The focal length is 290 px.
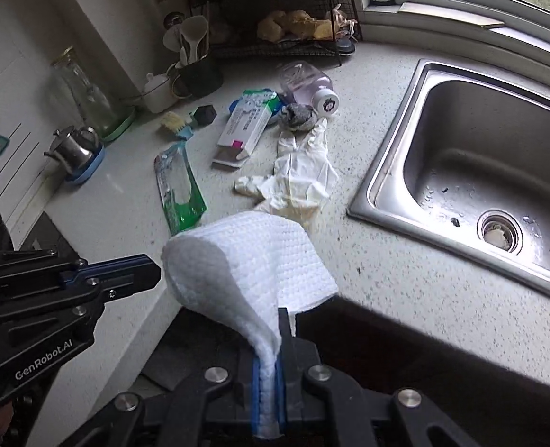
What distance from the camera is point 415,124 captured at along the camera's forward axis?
35.5cm

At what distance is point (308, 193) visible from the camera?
13.17 inches

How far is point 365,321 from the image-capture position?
0.26 m

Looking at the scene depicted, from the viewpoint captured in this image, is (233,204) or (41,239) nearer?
(233,204)

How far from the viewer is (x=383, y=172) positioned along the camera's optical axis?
12.76 inches

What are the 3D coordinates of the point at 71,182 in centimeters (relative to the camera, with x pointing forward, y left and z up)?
(53.9, 46.6, 10.2)

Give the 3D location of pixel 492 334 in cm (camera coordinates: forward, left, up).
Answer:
(19.2, -20.0, -9.6)

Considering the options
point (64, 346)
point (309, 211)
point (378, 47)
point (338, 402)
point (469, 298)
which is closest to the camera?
point (338, 402)

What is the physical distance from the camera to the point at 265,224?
13.1 centimetres

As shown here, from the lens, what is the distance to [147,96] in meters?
0.55

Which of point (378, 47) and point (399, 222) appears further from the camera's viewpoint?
point (378, 47)

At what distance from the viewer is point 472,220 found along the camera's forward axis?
431mm

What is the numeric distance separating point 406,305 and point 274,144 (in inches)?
11.02

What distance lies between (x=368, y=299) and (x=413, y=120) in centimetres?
26.8

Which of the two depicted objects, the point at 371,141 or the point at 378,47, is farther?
the point at 378,47

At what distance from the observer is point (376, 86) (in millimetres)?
416

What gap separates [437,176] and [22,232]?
96.7 centimetres

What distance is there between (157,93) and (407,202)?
54.0 centimetres

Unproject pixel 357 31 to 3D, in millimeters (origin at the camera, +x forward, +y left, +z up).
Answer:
(497, -177, 411)

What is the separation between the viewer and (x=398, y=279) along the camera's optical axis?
25.3 cm

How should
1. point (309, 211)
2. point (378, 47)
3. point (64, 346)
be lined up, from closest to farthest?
point (64, 346) < point (309, 211) < point (378, 47)

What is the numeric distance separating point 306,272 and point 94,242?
42.3 centimetres

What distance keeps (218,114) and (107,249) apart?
0.31 m
